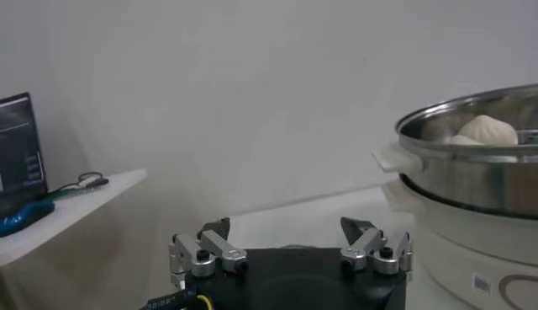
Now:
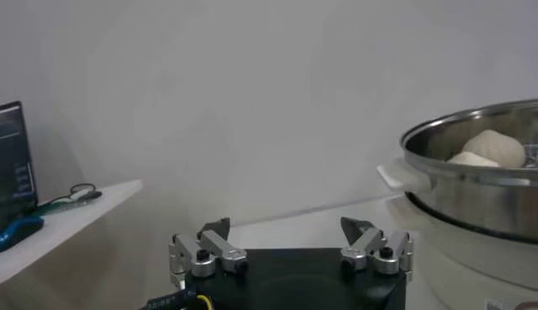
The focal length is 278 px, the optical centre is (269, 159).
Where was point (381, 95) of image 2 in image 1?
[380, 84]
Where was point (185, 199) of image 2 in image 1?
[188, 187]
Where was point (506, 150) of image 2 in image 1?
[499, 134]
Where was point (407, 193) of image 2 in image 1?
[401, 175]
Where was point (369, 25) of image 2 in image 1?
[369, 14]
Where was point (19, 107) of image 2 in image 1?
[28, 98]
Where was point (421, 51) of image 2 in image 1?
[421, 40]
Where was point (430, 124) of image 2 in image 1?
[426, 111]
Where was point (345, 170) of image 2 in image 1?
[346, 159]
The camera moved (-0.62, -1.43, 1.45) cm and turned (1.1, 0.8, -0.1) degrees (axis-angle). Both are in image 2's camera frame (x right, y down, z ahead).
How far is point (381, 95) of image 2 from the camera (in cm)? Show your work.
In image 1: (380, 84)
Lens distortion: small
With the camera's turn undone = (380, 84) rotated by (-1.1, -0.8, 0.1) degrees = (375, 90)
Shift in x = 375 - 381 = -6 px, too small to triangulate
Depth by eye ≈ 65.6 cm
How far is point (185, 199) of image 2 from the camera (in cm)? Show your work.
In image 1: (188, 187)
Lens distortion: small
With the camera's turn undone = (188, 187) rotated by (-1.1, -0.8, 0.1) degrees = (184, 192)
Shift in y = 192 - 199 = -7 px, too small to triangulate
Depth by eye ≈ 76.7 cm
